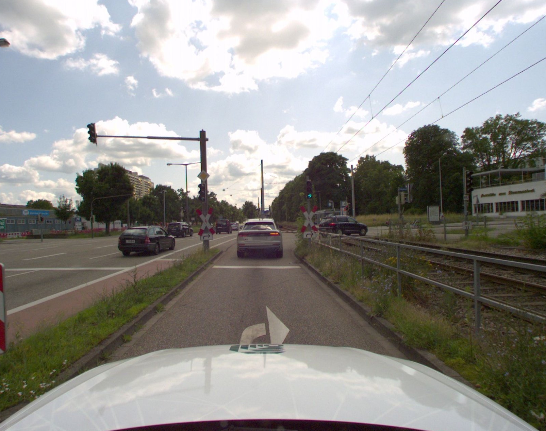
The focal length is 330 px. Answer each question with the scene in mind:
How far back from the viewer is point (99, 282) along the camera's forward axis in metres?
8.48

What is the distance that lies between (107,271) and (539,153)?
76.5 meters

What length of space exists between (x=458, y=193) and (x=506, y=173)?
23.5 feet

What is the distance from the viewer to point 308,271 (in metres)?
10.4

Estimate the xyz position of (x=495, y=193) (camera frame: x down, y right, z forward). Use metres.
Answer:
(-3.27, 33.46, 52.81)

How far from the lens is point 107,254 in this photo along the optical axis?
16.1 m

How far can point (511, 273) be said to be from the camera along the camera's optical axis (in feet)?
28.9

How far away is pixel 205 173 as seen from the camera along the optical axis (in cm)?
1502

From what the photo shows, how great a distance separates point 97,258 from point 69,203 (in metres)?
48.7

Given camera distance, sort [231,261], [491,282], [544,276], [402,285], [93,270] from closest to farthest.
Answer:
[402,285] → [491,282] → [544,276] → [93,270] → [231,261]

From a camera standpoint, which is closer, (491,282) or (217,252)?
(491,282)

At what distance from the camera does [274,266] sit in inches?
451

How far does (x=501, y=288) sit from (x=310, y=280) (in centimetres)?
408

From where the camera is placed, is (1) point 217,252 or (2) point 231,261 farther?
(1) point 217,252

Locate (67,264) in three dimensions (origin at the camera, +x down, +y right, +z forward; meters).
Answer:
(1.90, -8.08, 12.29)

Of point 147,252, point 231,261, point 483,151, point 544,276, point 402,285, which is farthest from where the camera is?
point 483,151

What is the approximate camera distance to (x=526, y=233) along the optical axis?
12487 mm

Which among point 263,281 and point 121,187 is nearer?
point 263,281

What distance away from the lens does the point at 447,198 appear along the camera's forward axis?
59.5 m

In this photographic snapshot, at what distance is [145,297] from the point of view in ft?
18.9

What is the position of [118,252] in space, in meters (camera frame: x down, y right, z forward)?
(1.96, -8.33, 17.00)

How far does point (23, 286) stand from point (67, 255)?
9.05 metres

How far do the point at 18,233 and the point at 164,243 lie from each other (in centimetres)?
4966
